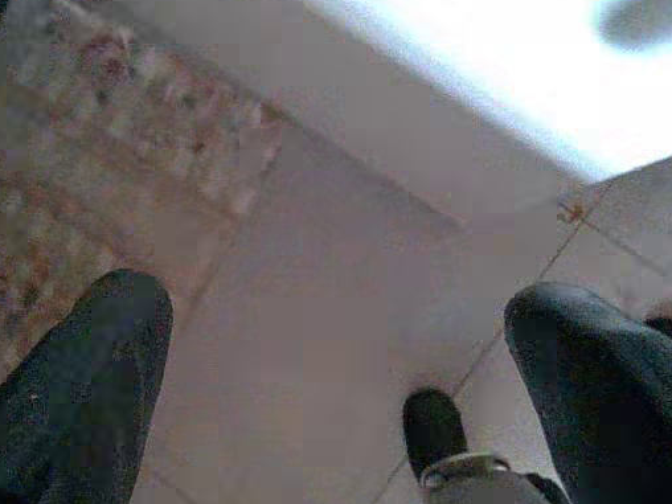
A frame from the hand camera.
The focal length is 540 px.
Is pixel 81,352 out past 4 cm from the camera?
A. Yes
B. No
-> A
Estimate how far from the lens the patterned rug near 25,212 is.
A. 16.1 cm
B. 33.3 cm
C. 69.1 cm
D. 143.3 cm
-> C
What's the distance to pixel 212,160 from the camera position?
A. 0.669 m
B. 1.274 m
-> A
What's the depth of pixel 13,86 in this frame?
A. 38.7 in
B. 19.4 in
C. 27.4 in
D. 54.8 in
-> C
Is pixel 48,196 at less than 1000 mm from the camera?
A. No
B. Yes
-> B
